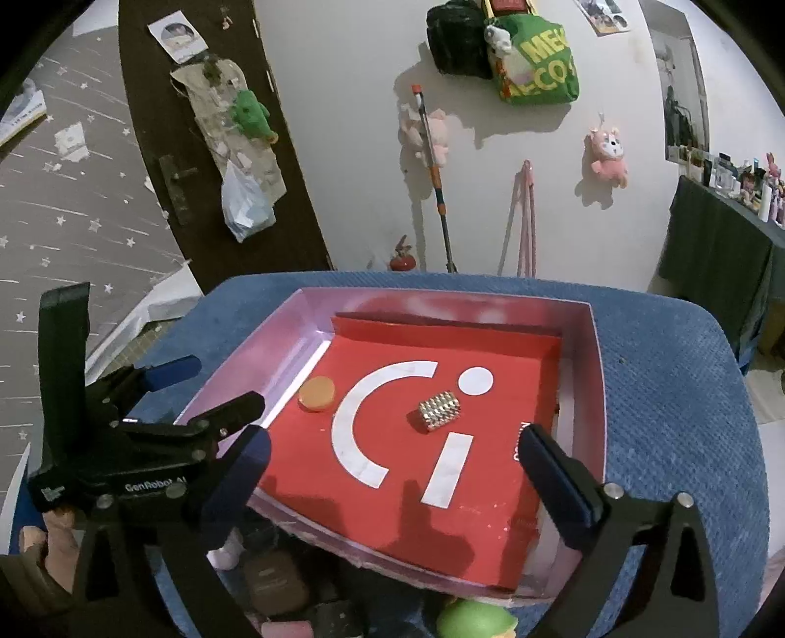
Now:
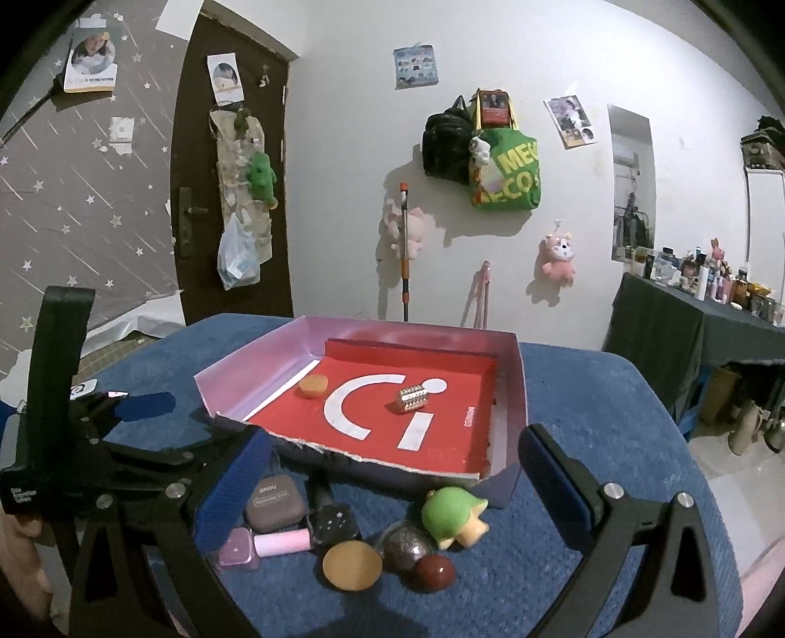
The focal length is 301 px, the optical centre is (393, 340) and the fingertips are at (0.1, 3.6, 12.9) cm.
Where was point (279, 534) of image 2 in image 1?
[282, 623]
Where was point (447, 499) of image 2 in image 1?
[466, 624]
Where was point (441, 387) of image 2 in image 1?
[484, 385]
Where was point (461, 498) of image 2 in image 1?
[484, 625]
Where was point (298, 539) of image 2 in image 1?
[301, 632]
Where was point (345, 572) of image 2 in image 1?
out of view
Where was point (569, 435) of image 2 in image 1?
[647, 465]
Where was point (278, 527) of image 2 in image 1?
[282, 615]
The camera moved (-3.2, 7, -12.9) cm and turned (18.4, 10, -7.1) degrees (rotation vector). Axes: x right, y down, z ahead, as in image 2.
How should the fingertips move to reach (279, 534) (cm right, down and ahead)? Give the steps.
Same point in image 1: (282, 623)
Lens distortion: too large to triangulate
Estimated depth: about 17.0 cm
Right of the camera: about -8.1 cm
Down from the camera: about 13.7 cm
Offset = (right, down, depth) - fingertips = (-8.1, 13.7, 17.0) - (0.1, 3.6, 12.9) = (-8.2, 10.1, 4.1) cm
Would the fingertips close on that exact spot? no
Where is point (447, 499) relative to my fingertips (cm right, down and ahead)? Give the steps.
Same point in image 1: (466, 624)
Lens distortion: too large to triangulate
Estimated depth: about 18.3 cm
Right of the camera: about 3.7 cm
Down from the camera: about 10.8 cm
Offset = (right, down, depth) - fingertips = (3.7, 10.8, 18.3) - (0.1, 3.6, 12.9) = (3.6, 7.2, 5.4) cm
Would the fingertips close on that exact spot? no
